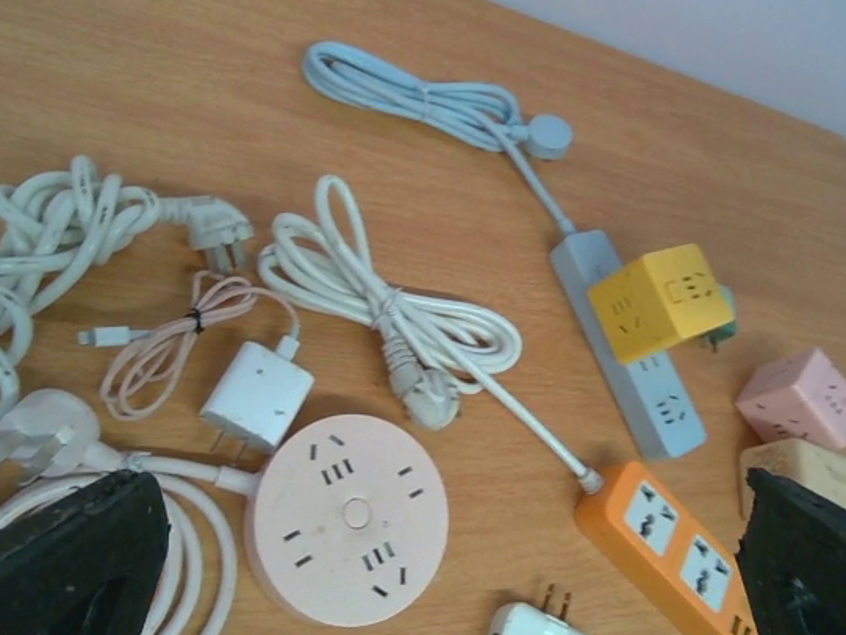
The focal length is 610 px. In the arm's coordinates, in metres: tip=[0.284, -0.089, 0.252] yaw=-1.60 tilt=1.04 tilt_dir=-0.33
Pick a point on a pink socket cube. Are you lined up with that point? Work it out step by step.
Pink socket cube: pixel (796, 396)
Going straight down, the gripper lands at: (211, 586)
Offset right in the picture: about 0.382 m
Offset up in the picture: about 0.142 m
Picture right, in the arm's axes = (cos(yaw), sin(yaw)) = (cos(-1.60), sin(-1.60)) = (-0.029, -1.000)
Picture up, in the arm's axes = (-sin(yaw), cos(yaw)) = (1.000, -0.029)
Move = offset right * picture right + offset up * picture up = 0.382 * (-0.029, -1.000) + 0.142 * (1.000, -0.029) = (0.131, -0.386) m
Target = tip + move = (0.284, -0.089) + (0.131, -0.386) = (0.415, -0.475) m
Distance to move = sqrt(0.131^2 + (-0.386)^2) = 0.408 m
Lined up (within 0.02 m)? 0.408 >= 0.02, so no
